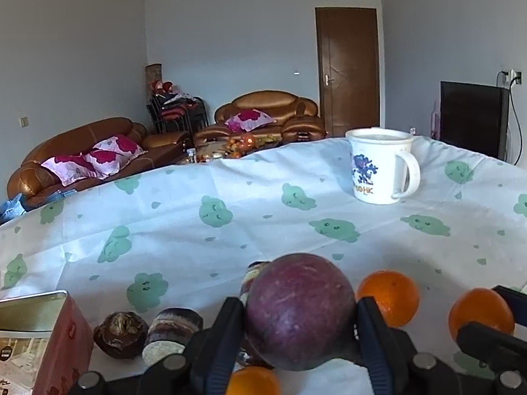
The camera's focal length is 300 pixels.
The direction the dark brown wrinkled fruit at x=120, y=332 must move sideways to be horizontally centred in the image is right.
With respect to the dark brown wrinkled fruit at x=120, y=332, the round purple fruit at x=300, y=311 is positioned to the right in the frame.
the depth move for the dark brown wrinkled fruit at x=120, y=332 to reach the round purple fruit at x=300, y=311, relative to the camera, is closer
